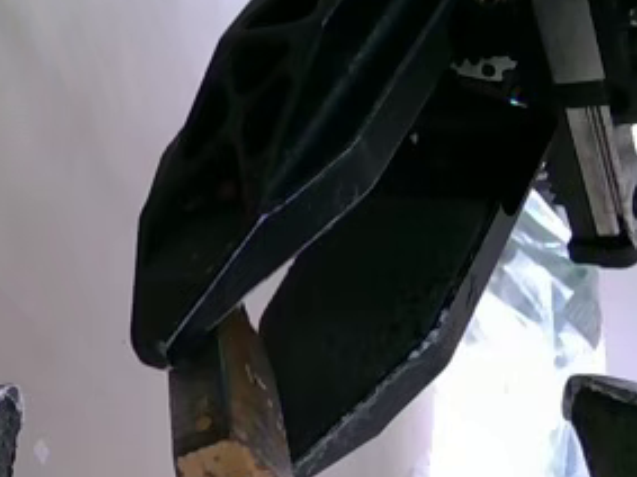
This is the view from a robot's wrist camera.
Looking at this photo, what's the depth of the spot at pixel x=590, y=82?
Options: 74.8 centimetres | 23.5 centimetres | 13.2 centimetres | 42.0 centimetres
13.2 centimetres
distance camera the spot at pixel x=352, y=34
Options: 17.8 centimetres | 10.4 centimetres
10.4 centimetres
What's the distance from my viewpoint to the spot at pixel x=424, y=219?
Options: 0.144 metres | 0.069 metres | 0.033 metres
0.144 metres
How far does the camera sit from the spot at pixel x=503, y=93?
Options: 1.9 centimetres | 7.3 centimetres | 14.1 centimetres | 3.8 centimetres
14.1 centimetres
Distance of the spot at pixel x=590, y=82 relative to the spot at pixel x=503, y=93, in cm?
1.3 centimetres
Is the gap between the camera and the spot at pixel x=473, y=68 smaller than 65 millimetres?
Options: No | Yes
No
